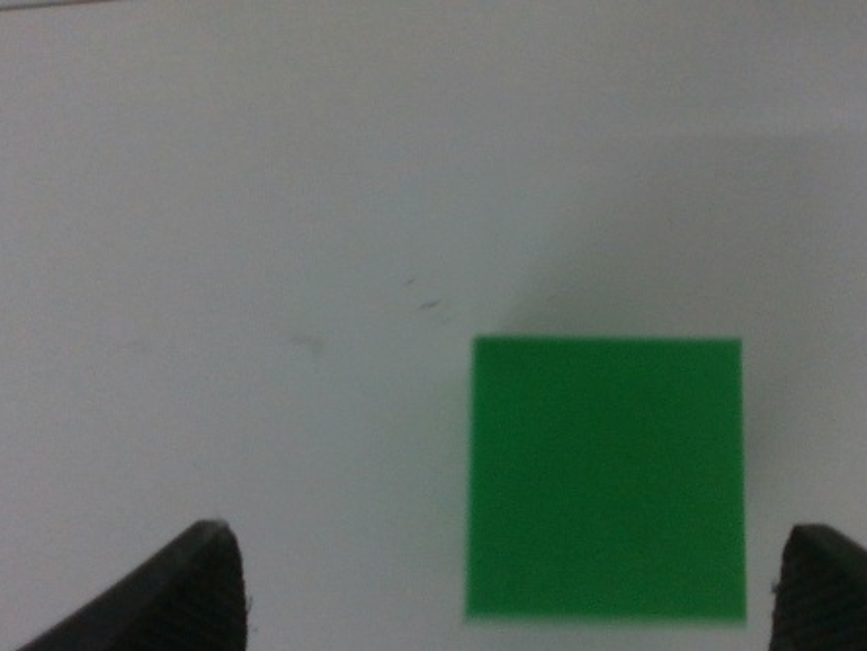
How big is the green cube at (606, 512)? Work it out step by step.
Physical size: about 5.1 cm
Opposite edges: (605, 619), (608, 340)
Apparent size = sqrt((608 - 605)^2 + (619 - 340)^2) = 279 px
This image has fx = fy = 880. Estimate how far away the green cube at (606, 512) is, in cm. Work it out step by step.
Depth = focal length * physical size / apparent size = 880 * 5.1 / 279 = 16.1 cm
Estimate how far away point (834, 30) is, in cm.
22.3
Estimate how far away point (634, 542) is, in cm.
15.9
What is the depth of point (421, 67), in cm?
22.1
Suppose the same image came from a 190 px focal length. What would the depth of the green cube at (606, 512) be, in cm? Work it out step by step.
Depth = focal length * physical size / apparent size = 190 * 5.1 / 279 = 3.5 cm
